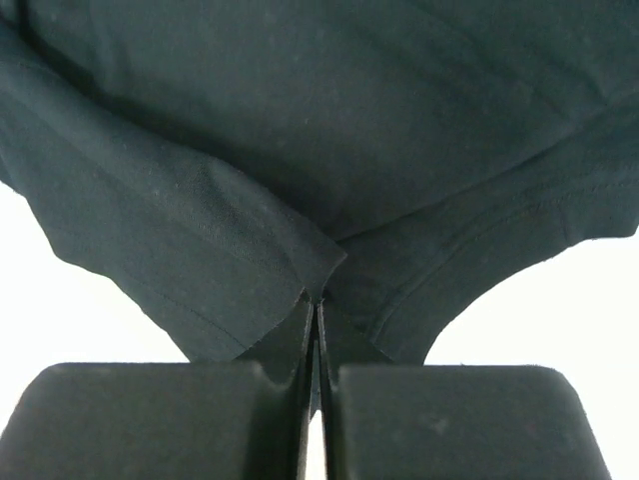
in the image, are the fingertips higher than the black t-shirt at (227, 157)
No
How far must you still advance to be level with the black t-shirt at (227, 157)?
Approx. 0.064 m
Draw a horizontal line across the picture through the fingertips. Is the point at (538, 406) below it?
Yes
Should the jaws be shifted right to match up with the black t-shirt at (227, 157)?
No
